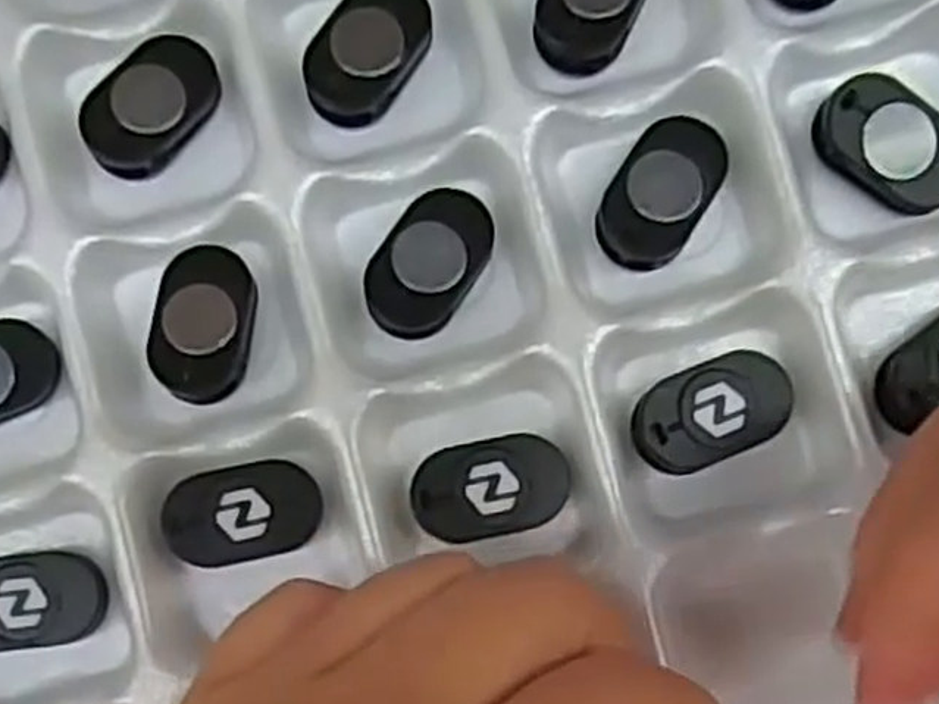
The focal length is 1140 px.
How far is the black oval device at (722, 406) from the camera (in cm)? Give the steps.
Edges: (634, 446), (791, 379)
True size: about 3.1 cm
Size in the image = sqrt((791 - 634)^2 + (446 - 379)^2) = 171 px
Distance = focal length * true size / size in the image = 1140 * 3.1 / 171 = 20.7 cm
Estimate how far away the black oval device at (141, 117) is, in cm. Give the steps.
Edges: (96, 162), (207, 51)
True size: about 3.0 cm
Size in the image = sqrt((207 - 96)^2 + (162 - 51)^2) = 157 px
Distance = focal length * true size / size in the image = 1140 * 3.0 / 157 = 21.8 cm
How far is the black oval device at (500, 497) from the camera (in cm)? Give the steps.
Edges: (409, 506), (571, 473)
True size: about 3.0 cm
Size in the image = sqrt((571 - 409)^2 + (506 - 473)^2) = 165 px
Distance = focal length * true size / size in the image = 1140 * 3.0 / 165 = 20.7 cm
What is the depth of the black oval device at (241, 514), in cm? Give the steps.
Edges: (160, 529), (322, 498)
True size: about 3.1 cm
Size in the image = sqrt((322 - 160)^2 + (529 - 498)^2) = 165 px
Distance = focal length * true size / size in the image = 1140 * 3.1 / 165 = 21.4 cm
